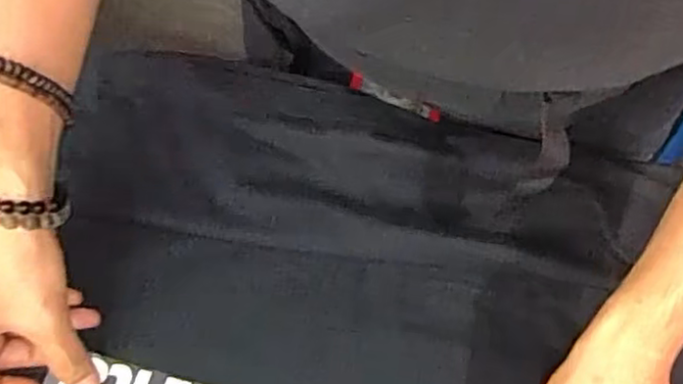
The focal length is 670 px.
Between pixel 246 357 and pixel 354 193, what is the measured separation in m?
0.14

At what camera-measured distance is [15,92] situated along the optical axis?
1.223 ft

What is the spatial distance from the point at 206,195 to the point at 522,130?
0.23m

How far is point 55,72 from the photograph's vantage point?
392 millimetres

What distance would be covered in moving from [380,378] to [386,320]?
0.04 meters

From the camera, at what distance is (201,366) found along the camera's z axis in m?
0.44

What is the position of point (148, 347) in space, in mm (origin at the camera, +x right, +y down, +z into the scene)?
(-127, 103, 444)

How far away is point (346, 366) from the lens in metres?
0.43

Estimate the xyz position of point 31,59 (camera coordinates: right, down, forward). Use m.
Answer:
(-0.166, -0.070, 0.379)

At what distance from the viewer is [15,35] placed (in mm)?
371

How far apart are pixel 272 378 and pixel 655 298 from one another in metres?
0.24

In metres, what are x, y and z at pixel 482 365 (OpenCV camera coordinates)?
(0.091, 0.112, 0.419)

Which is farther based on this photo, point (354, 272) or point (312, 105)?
point (312, 105)

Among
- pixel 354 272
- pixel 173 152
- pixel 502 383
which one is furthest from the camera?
pixel 173 152

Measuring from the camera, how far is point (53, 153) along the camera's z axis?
1.317ft

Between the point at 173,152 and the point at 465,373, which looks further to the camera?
the point at 173,152

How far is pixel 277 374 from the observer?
432 mm

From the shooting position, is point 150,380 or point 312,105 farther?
point 312,105

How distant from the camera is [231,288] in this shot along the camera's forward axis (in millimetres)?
457

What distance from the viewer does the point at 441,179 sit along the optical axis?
471 mm

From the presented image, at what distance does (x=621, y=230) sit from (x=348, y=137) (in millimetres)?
202

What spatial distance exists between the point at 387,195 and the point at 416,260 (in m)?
0.05

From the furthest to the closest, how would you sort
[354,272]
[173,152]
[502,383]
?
[173,152] > [354,272] > [502,383]
